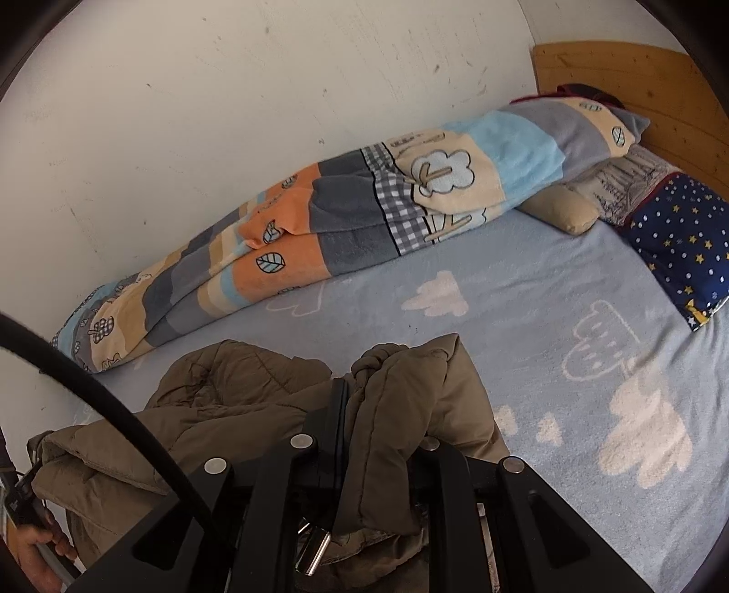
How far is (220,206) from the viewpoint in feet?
2.722

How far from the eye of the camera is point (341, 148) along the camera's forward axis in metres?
0.766

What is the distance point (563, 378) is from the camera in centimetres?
21.9

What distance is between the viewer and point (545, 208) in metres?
0.394

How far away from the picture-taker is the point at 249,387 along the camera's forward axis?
0.275m

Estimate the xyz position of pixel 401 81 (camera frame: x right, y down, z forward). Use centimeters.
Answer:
(12.7, -71.5, 63.2)

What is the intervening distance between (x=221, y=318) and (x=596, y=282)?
65.9 cm

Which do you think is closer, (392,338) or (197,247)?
(392,338)

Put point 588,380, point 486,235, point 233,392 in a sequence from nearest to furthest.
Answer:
point 588,380, point 233,392, point 486,235

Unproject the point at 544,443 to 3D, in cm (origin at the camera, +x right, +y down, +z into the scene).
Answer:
(16.0, 11.2, 18.6)

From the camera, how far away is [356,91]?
2.132 feet

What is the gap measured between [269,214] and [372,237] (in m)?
0.195

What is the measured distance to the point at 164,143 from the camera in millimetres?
641

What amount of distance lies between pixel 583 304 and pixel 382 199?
0.332m

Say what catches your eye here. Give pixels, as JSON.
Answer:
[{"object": "starry pillow", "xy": [684, 247]}]

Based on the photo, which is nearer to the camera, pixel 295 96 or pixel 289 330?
pixel 289 330

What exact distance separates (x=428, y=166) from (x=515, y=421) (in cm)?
37.6

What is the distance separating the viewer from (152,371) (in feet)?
1.644
